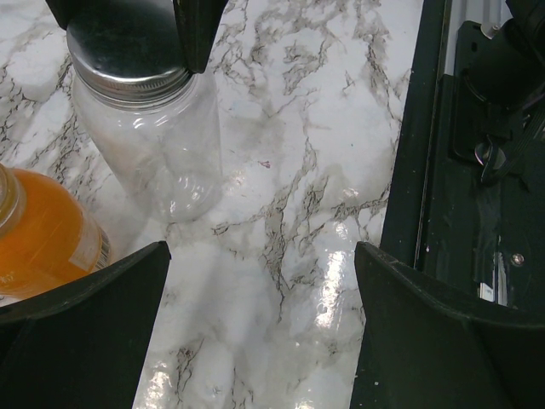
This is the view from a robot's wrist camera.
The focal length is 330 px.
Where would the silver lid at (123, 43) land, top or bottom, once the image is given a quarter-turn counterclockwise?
bottom
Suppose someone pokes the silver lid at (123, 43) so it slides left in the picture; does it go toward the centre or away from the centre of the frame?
away from the centre
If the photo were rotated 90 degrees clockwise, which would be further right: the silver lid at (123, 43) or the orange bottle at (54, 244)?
the silver lid
